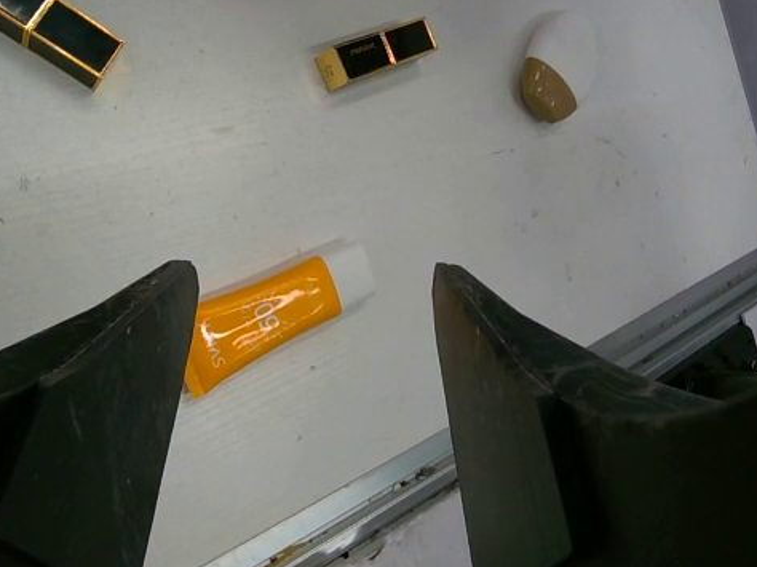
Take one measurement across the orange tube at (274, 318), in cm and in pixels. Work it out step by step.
Actual size ≈ 3.3 cm
Edges: (254, 283), (287, 339)
Size in pixels = √((287 − 254)² + (339 − 283)²) = 65 px
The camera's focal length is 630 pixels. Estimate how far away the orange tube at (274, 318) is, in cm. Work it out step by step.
Distance from the camera = focal length × actual size / size in pixels = 630 × 3.3 / 65 = 32.0 cm
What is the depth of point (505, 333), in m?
0.10
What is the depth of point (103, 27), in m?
0.29
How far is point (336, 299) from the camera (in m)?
0.34
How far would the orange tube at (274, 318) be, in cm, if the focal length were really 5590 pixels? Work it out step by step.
Distance from the camera = focal length × actual size / size in pixels = 5590 × 3.3 / 65 = 283.8 cm
